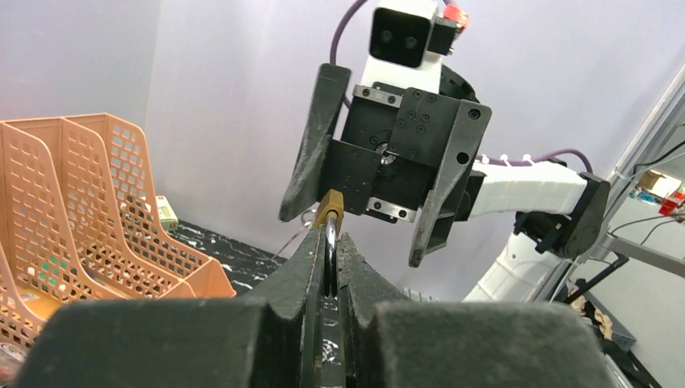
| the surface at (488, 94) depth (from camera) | 0.715 meters |
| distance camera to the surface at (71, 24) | 0.573 meters |
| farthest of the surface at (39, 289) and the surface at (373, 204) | the surface at (39, 289) |
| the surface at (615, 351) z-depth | 2.216 meters |
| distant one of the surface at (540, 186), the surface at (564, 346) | the surface at (540, 186) |
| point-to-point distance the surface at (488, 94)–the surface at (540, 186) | 0.359 meters |
